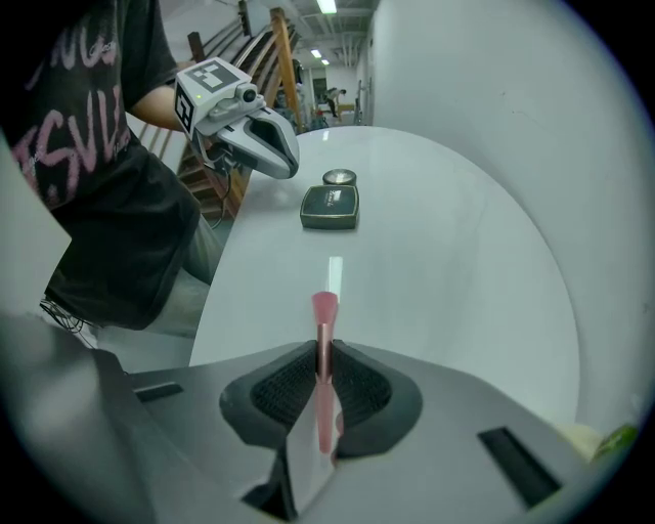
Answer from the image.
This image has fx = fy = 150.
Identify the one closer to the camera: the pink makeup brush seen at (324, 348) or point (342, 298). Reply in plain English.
The pink makeup brush seen at (324, 348).
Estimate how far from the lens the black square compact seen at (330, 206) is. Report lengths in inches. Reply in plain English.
Depth: 6.6in.
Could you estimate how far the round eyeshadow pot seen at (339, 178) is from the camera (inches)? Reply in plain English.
That's 8.0in.
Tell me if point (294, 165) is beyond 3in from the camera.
yes
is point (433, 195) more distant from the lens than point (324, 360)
yes
